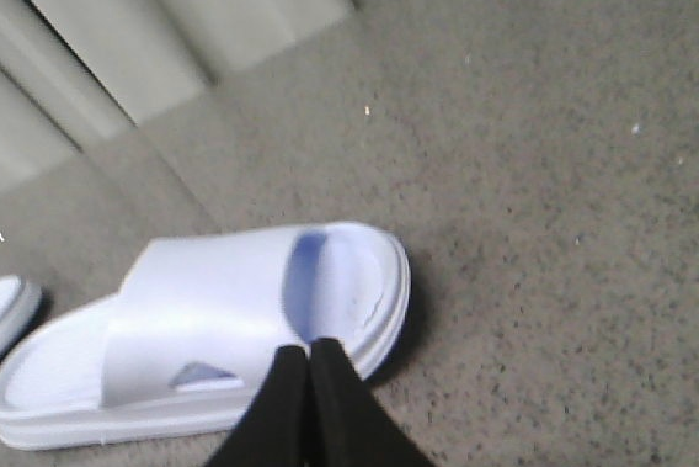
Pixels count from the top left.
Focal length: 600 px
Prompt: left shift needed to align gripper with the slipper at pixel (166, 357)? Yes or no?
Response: Yes.

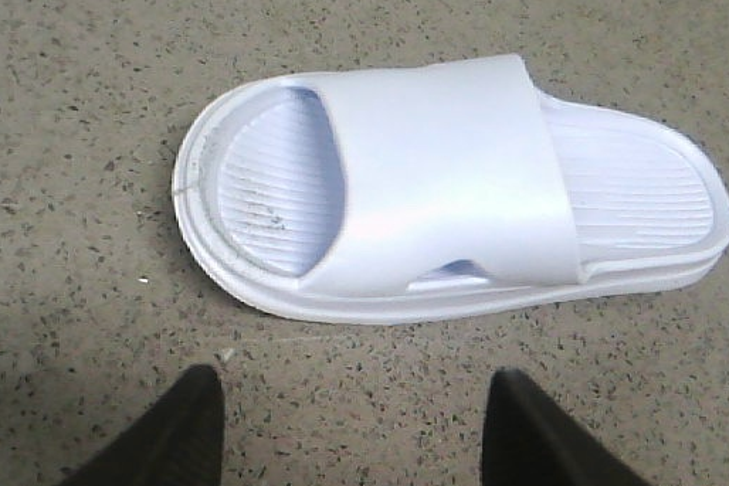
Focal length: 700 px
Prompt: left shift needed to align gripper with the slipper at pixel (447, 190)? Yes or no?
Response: No.

